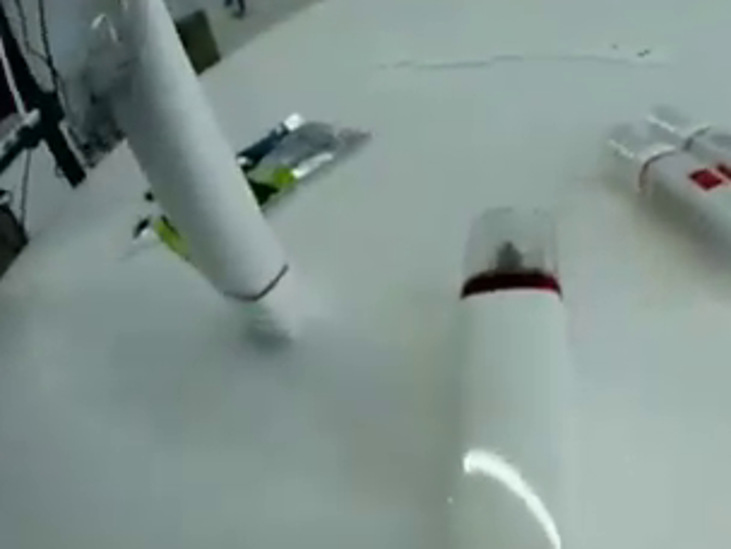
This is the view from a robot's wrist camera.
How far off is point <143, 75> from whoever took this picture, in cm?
16.2
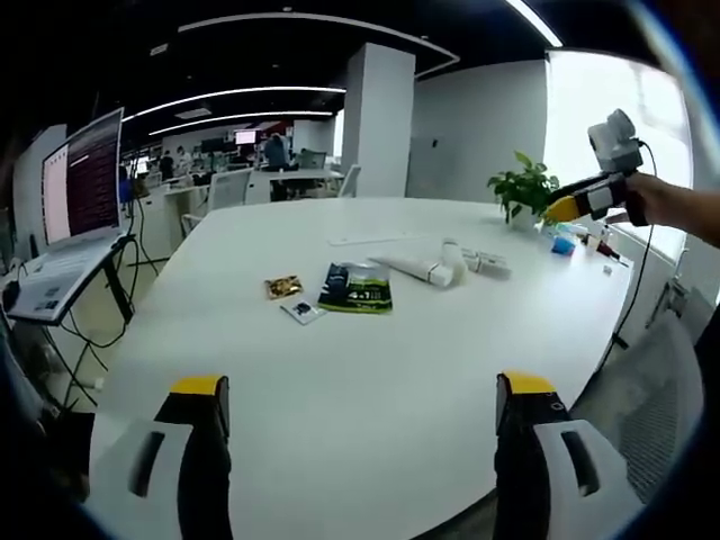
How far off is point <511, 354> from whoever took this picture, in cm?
27.8
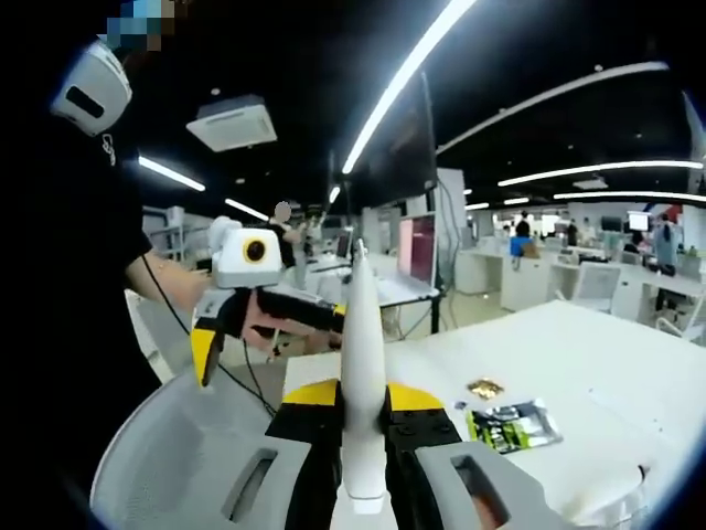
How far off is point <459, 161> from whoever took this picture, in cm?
435.6
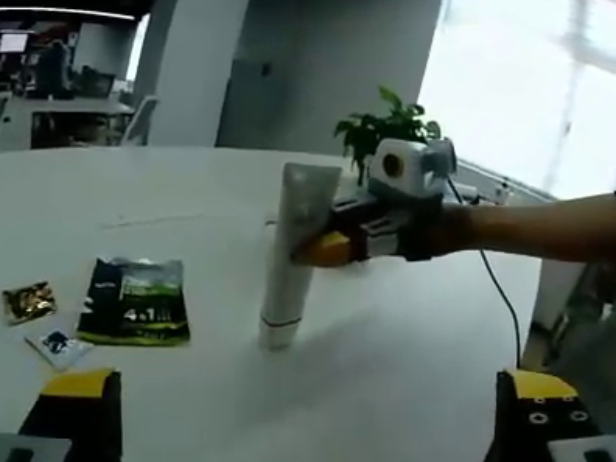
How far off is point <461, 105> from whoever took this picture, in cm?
224.7
